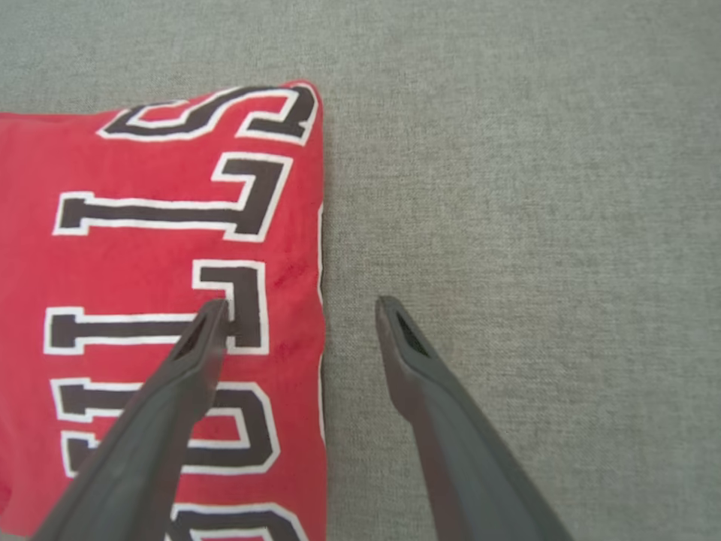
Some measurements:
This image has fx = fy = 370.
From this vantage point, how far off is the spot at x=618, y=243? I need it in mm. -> ~131 mm
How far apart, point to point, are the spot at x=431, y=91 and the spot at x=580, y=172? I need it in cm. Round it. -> ~6 cm
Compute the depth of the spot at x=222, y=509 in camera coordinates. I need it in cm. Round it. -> ~9 cm
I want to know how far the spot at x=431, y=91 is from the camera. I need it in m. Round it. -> ~0.15 m
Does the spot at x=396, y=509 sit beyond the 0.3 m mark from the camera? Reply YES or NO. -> NO
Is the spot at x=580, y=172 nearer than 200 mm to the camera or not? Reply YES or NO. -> YES
